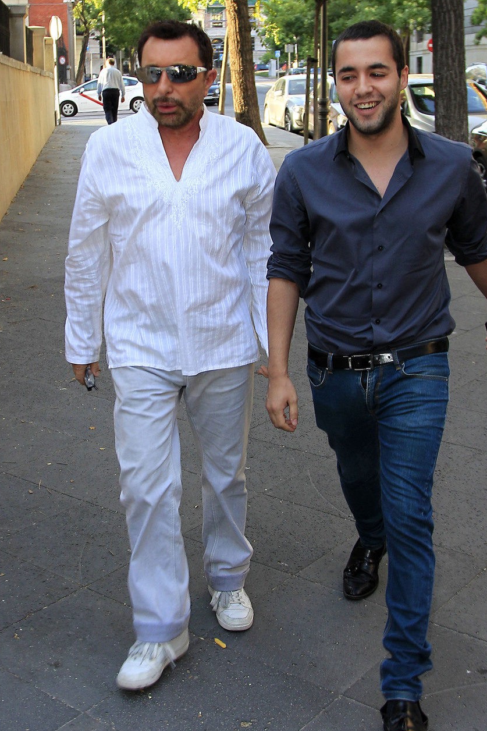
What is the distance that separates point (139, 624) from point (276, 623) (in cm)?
59

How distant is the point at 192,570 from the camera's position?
4059 mm

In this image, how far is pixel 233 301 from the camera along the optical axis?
336 centimetres

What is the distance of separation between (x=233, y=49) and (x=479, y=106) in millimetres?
5749

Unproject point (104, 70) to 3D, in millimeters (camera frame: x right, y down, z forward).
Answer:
(-3176, -6746, 22564)

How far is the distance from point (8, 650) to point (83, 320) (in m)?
1.17

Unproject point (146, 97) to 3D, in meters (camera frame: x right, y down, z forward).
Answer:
(-0.32, -0.89, 3.29)

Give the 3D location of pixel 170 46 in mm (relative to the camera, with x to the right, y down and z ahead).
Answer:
(-235, -1032, 3189)

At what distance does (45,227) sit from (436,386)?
9.69 metres

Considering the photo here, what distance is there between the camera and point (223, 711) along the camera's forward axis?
3.10m

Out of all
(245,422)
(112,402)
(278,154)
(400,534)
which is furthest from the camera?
(278,154)

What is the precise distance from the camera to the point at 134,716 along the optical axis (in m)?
3.08

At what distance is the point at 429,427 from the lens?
9.83 ft

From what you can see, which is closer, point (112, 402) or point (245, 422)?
point (245, 422)

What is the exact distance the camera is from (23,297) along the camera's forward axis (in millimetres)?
8701

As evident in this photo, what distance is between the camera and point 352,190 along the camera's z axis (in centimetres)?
303

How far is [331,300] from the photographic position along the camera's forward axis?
3.10 meters

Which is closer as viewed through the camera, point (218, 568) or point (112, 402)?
point (218, 568)

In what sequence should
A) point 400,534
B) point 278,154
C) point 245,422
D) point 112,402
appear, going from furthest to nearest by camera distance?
point 278,154 > point 112,402 > point 245,422 > point 400,534

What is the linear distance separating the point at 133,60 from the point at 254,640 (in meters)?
70.1

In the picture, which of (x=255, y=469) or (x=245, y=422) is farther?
(x=255, y=469)

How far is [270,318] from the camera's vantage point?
3263 mm

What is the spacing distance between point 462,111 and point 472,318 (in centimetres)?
334
